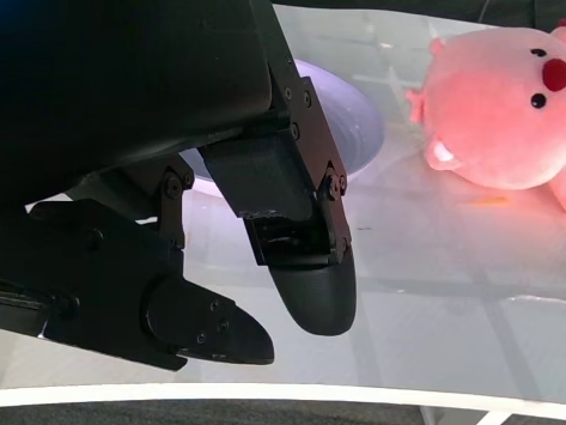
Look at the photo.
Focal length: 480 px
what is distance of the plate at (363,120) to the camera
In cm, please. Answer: ~37.2 centimeters
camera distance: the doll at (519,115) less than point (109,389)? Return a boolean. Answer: false
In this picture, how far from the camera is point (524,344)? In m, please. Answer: ~0.265 meters
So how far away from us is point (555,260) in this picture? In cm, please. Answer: ~32.5 centimeters
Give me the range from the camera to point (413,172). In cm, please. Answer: ~37.5 centimeters
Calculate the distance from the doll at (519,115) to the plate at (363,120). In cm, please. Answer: ~11.0 centimeters
